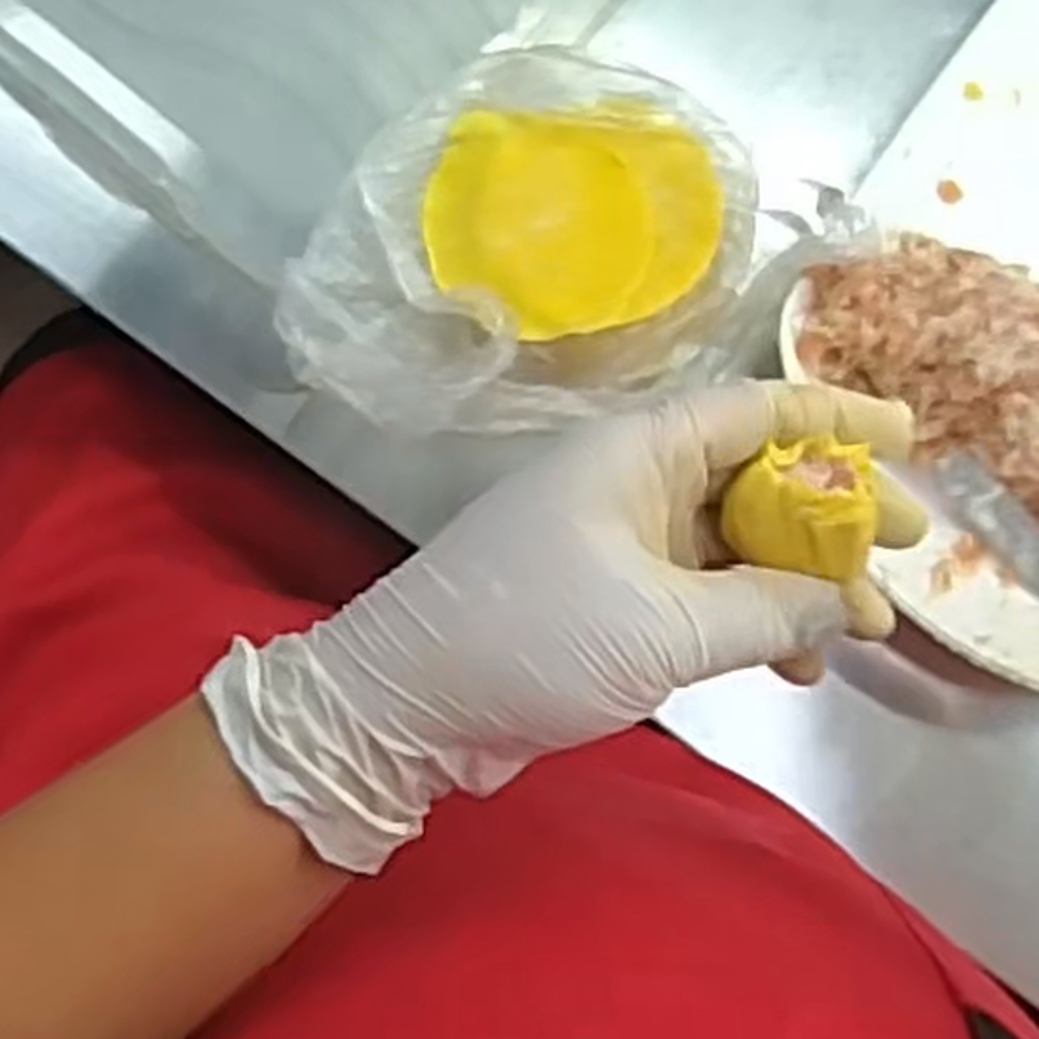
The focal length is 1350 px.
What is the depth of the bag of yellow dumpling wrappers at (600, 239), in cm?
44.9
